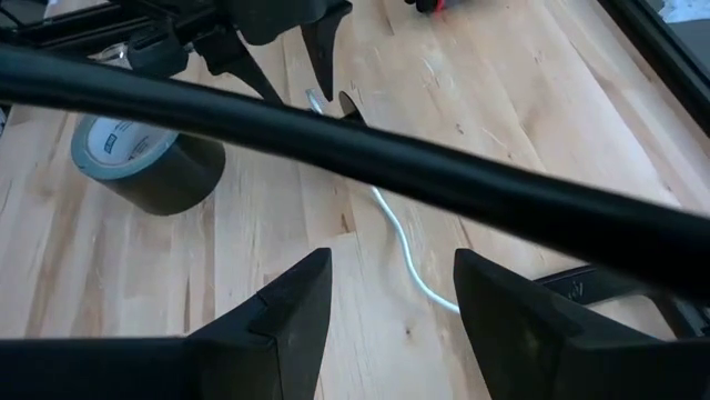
### Which of the surface at [336, 313] and the surface at [100, 277] is at the front, depth-wise?
the surface at [336, 313]

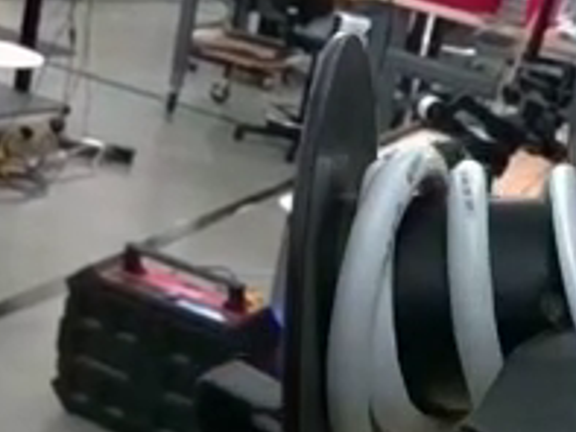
### Which of the surface at [510, 135] and the surface at [302, 293] is at the front, depth-wise?
the surface at [302, 293]

